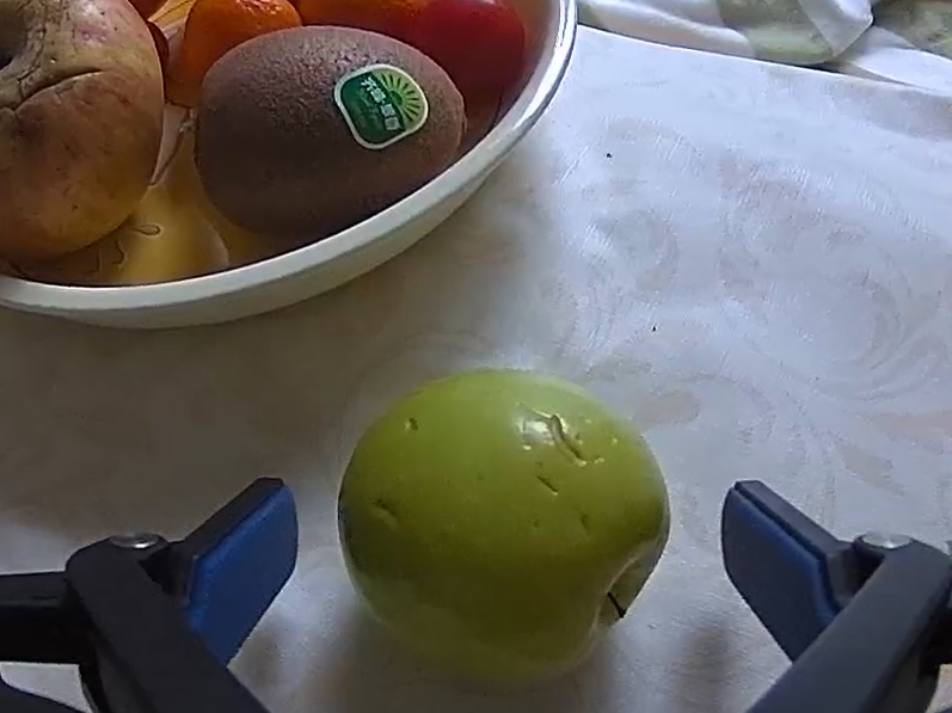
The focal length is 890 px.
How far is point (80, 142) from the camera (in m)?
0.170
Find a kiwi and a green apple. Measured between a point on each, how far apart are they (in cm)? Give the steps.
Kiwi: pixel (321, 123), depth ≈ 18.2 cm
Green apple: pixel (501, 506), depth ≈ 11.0 cm
Gap across the image ≈ 7.2 cm
Depth gap = 18.2 − 11.0 = 7.2 cm
Straight-line distance = √(gap across the image² + depth gap²) = √(7.2² + 7.2²) = 10.2 cm
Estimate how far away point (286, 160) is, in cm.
18.4
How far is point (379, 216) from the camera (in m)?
0.176
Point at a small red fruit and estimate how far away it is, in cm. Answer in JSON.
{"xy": [467, 31], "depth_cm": 22.0}
